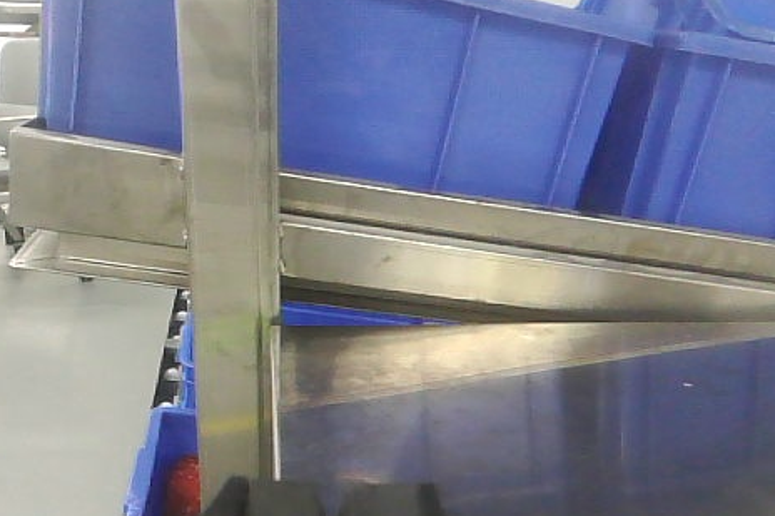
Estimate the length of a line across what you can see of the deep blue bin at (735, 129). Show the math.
Real size ~ 14.8 cm
Opposite edges: (721, 228), (749, 42)
Apparent size = sqrt((749 - 721)**2 + (228 - 42)**2) = 188 px
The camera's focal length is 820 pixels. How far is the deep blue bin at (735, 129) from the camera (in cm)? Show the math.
Distance from the camera = focal length * real size / apparent size = 820 * 14.8 / 188 = 64.6 cm
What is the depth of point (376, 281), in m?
0.603
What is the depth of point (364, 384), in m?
0.497
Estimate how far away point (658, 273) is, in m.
0.641
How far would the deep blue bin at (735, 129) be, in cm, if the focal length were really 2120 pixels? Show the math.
Distance from the camera = focal length * real size / apparent size = 2120 * 14.8 / 188 = 166.9 cm
